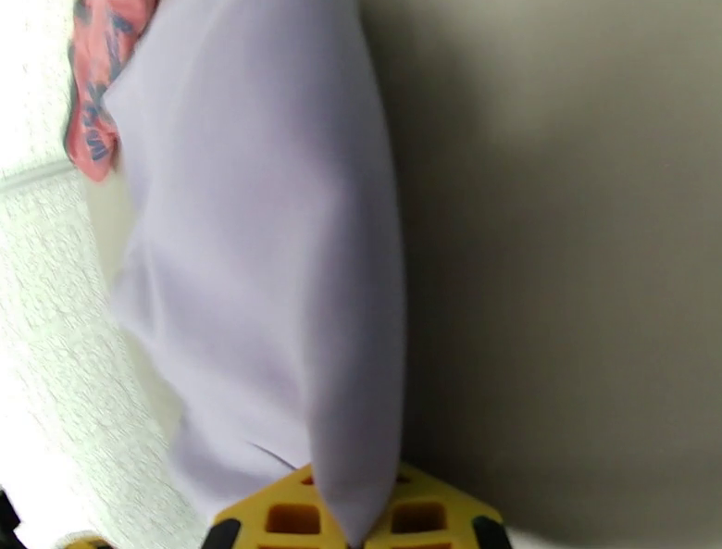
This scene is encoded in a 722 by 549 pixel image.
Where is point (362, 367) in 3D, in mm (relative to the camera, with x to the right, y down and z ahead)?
(0, 16, 66)

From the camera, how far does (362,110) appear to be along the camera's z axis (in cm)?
6.6

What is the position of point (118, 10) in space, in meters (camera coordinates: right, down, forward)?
(-0.125, -0.137, 0.130)

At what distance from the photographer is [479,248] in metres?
0.065

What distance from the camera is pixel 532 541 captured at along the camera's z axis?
7.0cm

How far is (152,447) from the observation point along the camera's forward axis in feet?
2.016

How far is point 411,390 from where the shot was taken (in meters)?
0.087

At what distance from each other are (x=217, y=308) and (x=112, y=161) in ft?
0.822

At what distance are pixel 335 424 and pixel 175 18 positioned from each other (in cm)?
15.9

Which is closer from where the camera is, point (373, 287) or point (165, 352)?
point (373, 287)

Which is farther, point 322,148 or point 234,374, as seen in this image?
point 234,374

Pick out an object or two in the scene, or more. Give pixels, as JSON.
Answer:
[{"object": "pale cloth", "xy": [270, 254]}]

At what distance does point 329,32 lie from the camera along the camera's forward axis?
0.210 feet

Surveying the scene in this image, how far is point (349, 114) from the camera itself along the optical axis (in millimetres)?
66

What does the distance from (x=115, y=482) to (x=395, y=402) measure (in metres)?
0.773

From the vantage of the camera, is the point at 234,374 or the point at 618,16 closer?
the point at 618,16

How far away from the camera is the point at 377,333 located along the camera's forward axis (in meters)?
0.067
